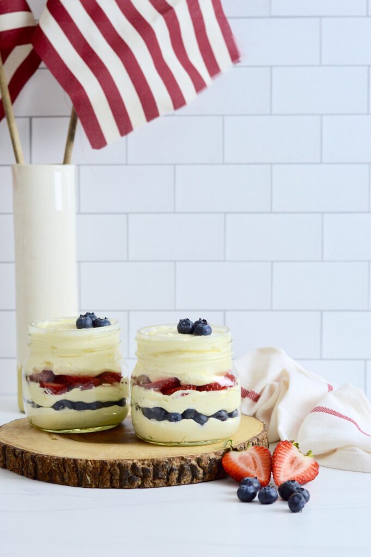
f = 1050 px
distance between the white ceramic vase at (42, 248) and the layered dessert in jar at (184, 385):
24 centimetres.
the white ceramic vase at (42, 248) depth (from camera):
94 centimetres.
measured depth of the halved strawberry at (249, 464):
75 centimetres.
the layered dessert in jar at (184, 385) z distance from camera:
76 centimetres.
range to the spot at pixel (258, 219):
105 centimetres.
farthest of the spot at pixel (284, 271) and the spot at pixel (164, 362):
The spot at pixel (284, 271).
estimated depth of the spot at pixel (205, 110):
104 centimetres.
